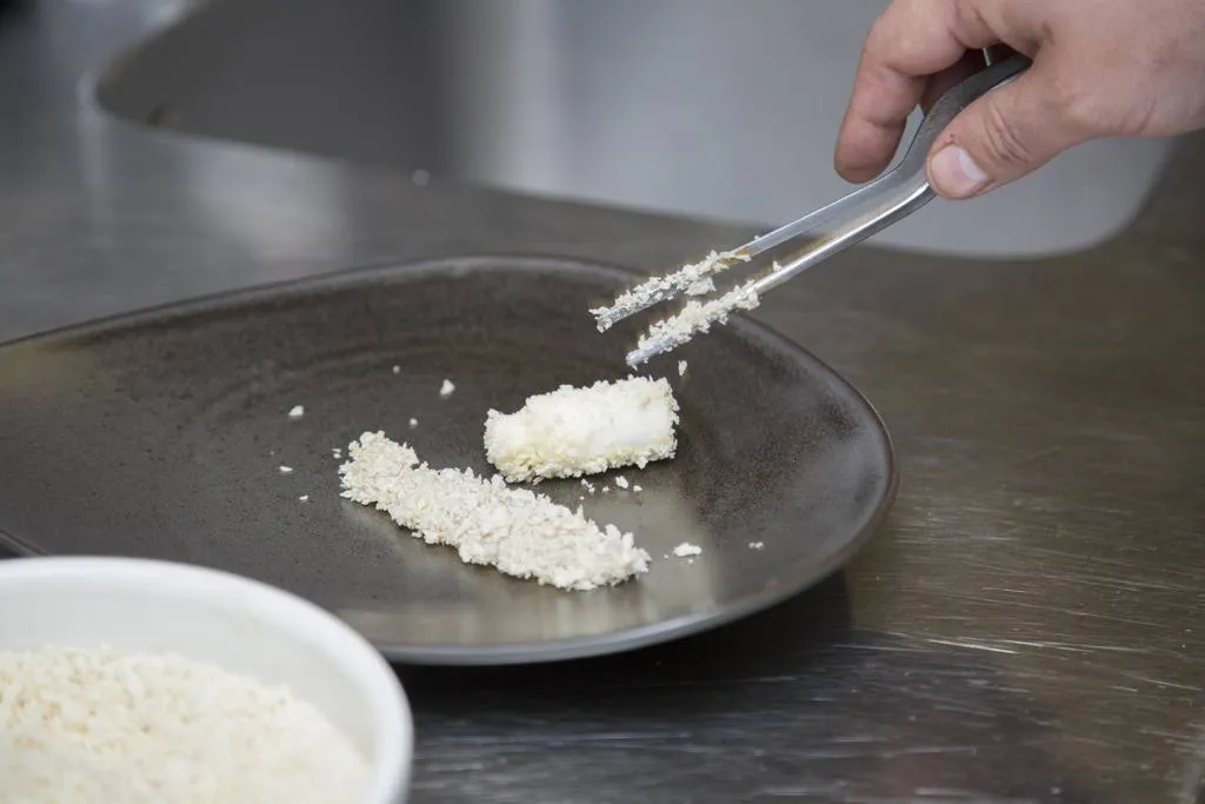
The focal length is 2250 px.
What's the camera's distance to the metal tongs at 830,243 (cm)? Roughly 64.6 cm from the viewpoint.
